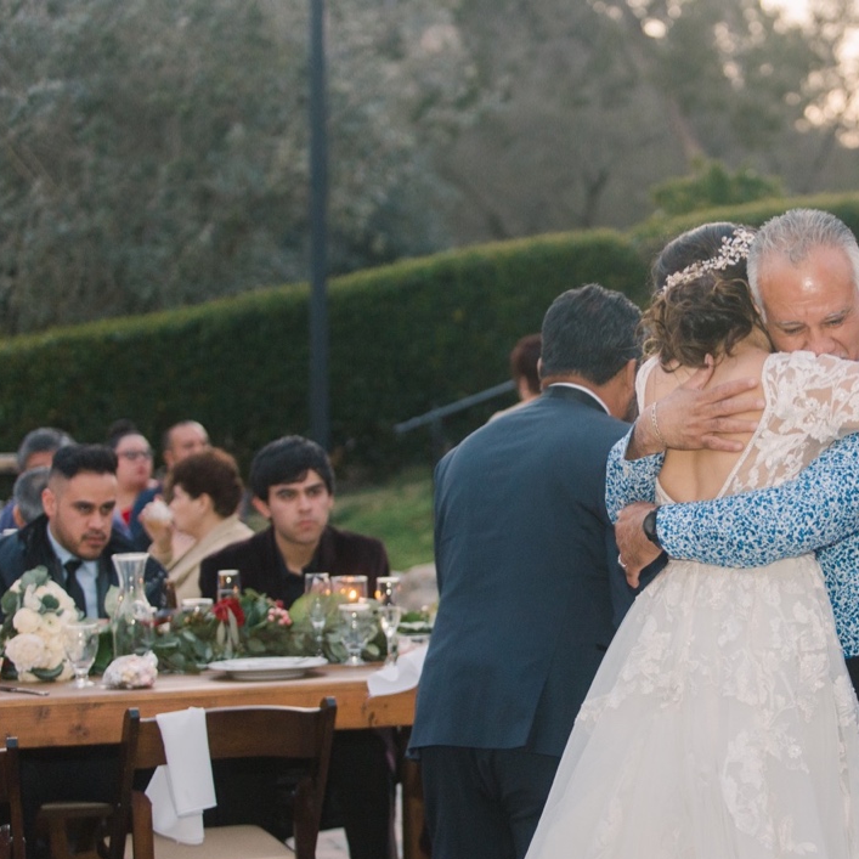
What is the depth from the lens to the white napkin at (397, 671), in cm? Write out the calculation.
Opposite edges: (367, 683), (425, 656)
Real size parallel to the image plane: about 19.3 cm
Size in pixels = sqrt((425 - 367)^2 + (683 - 656)^2) = 64 px
Focal length: about 1740 px
Depth = focal length * real size / size in pixels = 1740 * 19.3 / 64 = 524.7 cm
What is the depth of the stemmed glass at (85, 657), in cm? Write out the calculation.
Opposite edges: (87, 619), (77, 688)
Real size parallel to the image plane: about 20.5 cm
Size in pixels = sqrt((87 - 77)^2 + (688 - 619)^2) = 70 px
Depth = focal length * real size / size in pixels = 1740 * 20.5 / 70 = 509.6 cm
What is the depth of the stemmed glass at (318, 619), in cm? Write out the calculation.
Opposite edges: (319, 572), (316, 655)
Real size parallel to the image plane: about 26.8 cm
Size in pixels = sqrt((319 - 316)^2 + (655 - 572)^2) = 83 px
Depth = focal length * real size / size in pixels = 1740 * 26.8 / 83 = 561.8 cm
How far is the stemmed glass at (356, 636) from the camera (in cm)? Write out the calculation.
Opposite edges: (355, 602), (359, 665)
Real size parallel to the image plane: about 20.3 cm
Size in pixels = sqrt((359 - 355)^2 + (665 - 602)^2) = 63 px
Depth = focal length * real size / size in pixels = 1740 * 20.3 / 63 = 560.7 cm
